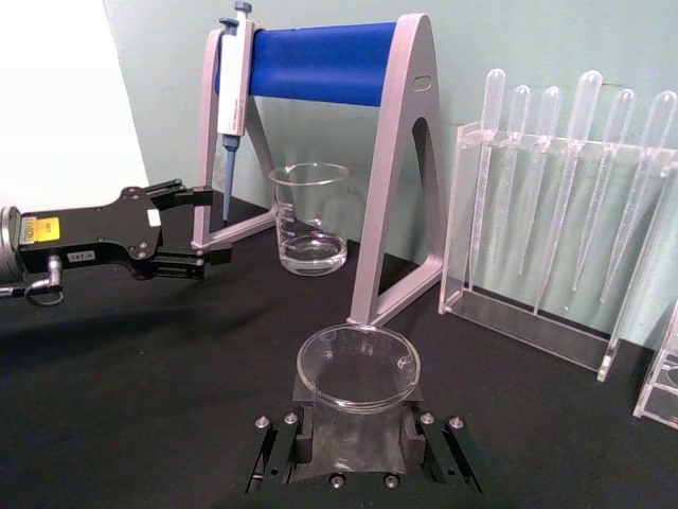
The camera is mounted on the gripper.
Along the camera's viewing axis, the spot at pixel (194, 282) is 49.4 cm out.
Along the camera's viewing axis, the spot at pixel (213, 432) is 30.3 cm out.
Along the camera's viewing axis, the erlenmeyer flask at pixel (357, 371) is 16.6 cm out.
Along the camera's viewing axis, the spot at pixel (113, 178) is 96.9 cm out.
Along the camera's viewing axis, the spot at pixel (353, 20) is 46.4 cm out.
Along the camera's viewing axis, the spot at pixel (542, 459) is 27.8 cm out.
